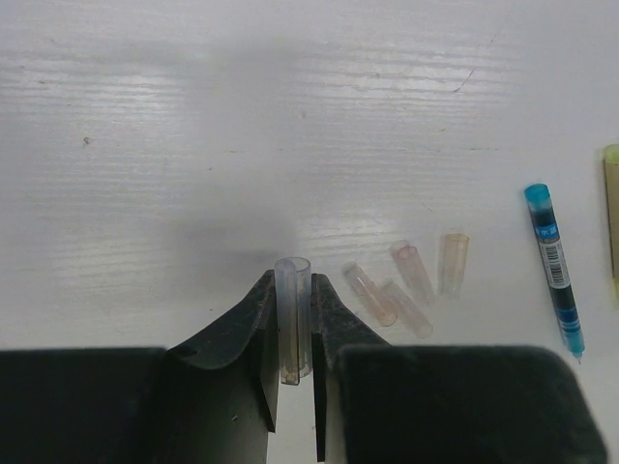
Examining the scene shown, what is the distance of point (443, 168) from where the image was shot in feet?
0.550

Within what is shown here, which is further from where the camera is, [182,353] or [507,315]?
[507,315]

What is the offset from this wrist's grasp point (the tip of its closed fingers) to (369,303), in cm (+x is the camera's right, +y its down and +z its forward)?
(3.4, 1.6, 3.4)

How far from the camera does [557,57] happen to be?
16.1cm

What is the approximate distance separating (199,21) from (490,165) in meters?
0.135

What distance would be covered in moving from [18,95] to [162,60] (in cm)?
5.0

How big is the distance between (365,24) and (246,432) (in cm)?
14.1

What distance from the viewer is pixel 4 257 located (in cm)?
14.4

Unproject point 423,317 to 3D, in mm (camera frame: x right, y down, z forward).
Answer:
(57, 41, 193)

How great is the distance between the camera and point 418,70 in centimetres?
15.1

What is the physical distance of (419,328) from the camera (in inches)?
7.65

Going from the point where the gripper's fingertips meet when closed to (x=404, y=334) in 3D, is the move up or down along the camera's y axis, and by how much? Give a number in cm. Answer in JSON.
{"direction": "down", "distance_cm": 3.4}

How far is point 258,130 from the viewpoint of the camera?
0.483ft

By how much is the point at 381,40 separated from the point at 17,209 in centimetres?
15.1

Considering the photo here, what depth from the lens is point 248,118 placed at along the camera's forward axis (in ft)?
0.476

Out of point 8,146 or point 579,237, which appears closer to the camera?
point 8,146

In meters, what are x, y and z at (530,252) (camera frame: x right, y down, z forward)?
(0.112, 0.008, 0.193)

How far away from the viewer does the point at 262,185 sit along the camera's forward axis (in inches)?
6.08

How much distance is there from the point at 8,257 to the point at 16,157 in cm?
4.0

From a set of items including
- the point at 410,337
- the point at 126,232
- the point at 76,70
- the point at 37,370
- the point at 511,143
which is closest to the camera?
the point at 37,370

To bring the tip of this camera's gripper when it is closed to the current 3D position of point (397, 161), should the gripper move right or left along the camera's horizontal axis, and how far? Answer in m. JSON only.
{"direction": "right", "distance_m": 0.043}

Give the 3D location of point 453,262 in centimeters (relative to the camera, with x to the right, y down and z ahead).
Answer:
(6.9, 1.2, 18.5)

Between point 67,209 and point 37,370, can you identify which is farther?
point 67,209

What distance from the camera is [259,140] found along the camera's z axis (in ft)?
0.488

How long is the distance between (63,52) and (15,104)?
0.024 metres

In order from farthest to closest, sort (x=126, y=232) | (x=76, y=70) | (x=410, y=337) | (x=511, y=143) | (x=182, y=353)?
(x=410, y=337) > (x=511, y=143) > (x=126, y=232) > (x=76, y=70) > (x=182, y=353)

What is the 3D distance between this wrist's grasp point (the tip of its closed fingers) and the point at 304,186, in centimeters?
3.9
